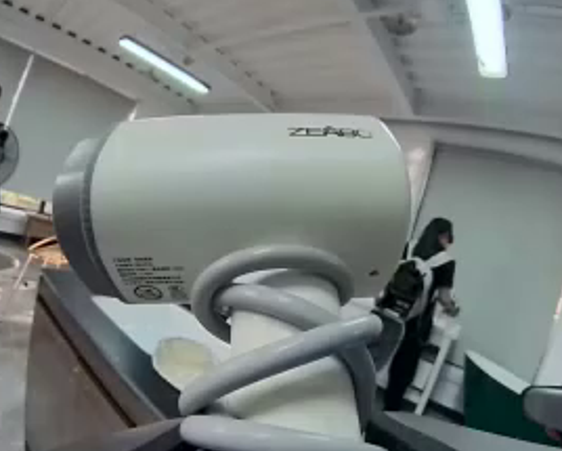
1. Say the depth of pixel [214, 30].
About 3177 millimetres.
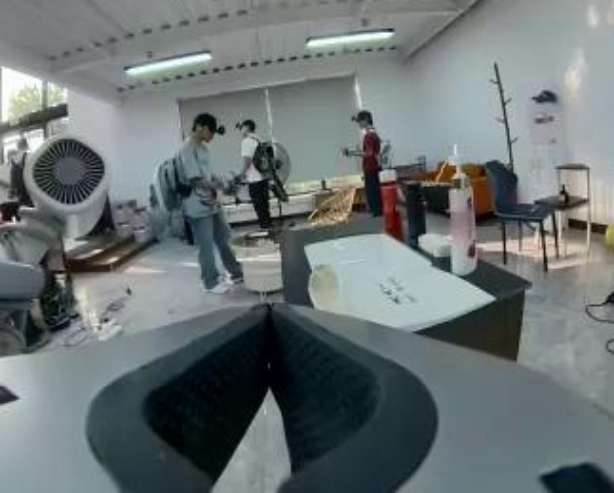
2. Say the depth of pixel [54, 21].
About 1764 millimetres.
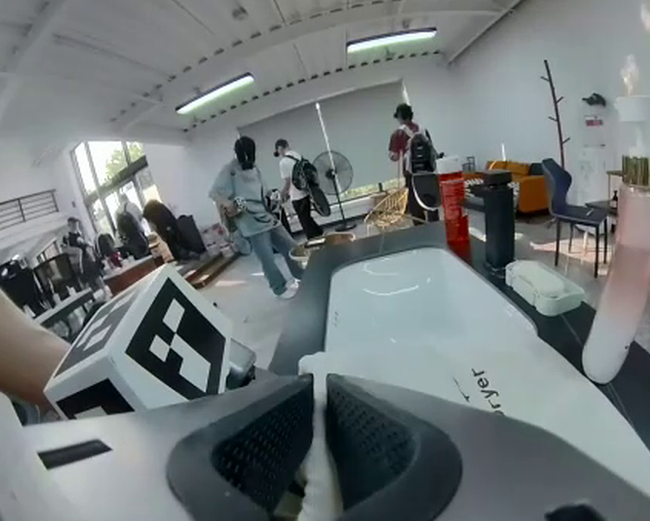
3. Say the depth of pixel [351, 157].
About 4398 millimetres.
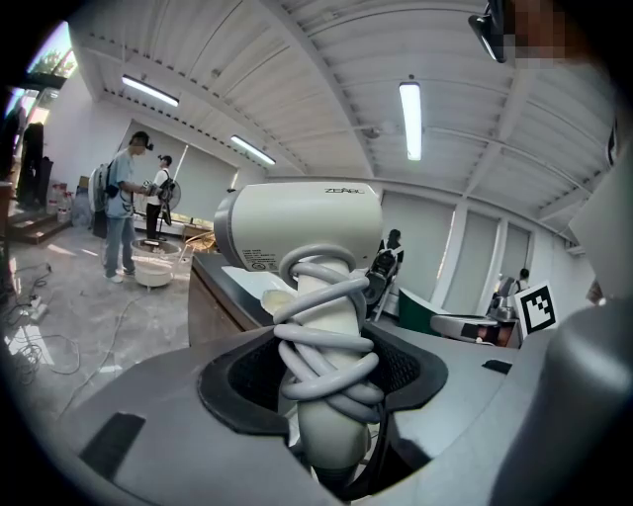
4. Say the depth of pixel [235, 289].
About 542 millimetres.
